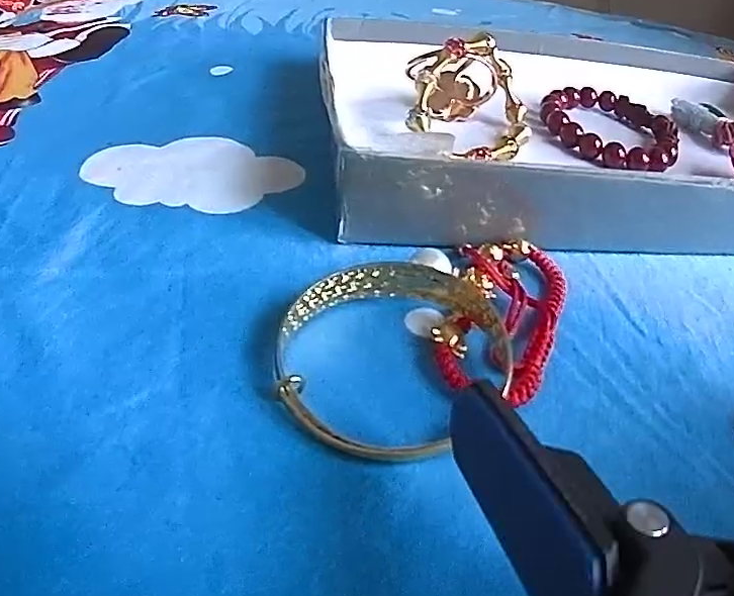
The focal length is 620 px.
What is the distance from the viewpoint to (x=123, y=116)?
275 millimetres

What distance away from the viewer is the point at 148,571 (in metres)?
0.111

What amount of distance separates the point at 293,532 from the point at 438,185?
0.114 metres

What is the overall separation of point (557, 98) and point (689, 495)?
8.79 inches

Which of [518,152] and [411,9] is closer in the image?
[518,152]

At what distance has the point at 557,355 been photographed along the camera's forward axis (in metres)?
0.175

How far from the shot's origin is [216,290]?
0.182 meters

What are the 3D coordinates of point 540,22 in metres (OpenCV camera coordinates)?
(0.162, -0.227, 0.491)

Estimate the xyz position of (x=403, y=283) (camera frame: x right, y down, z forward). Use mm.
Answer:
(11, -4, 181)

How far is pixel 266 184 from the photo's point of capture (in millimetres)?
234

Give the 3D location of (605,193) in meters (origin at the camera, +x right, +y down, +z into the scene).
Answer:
(0.082, -0.032, 0.200)

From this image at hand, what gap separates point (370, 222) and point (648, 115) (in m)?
0.198

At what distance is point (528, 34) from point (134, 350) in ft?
0.939

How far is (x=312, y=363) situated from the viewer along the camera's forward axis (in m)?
0.164

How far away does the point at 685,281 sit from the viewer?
0.210 metres

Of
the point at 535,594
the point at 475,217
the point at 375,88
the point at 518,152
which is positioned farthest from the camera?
the point at 375,88

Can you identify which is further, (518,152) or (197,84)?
(197,84)

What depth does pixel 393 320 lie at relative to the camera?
18.0 centimetres

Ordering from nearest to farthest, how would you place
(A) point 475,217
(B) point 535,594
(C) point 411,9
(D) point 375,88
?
1. (B) point 535,594
2. (A) point 475,217
3. (D) point 375,88
4. (C) point 411,9

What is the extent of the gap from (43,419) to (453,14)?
1.511ft

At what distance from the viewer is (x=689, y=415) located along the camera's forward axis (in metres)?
0.160

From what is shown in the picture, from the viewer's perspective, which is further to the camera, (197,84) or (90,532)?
(197,84)

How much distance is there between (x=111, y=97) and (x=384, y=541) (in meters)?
0.266
